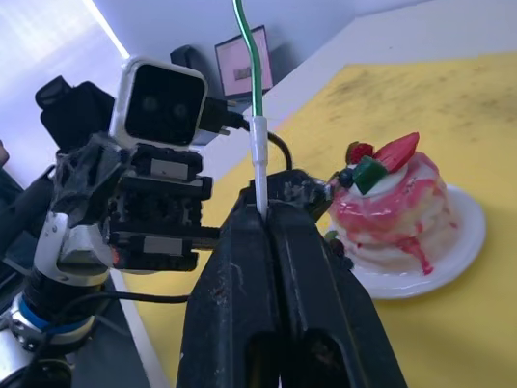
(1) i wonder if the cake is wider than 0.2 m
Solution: No.
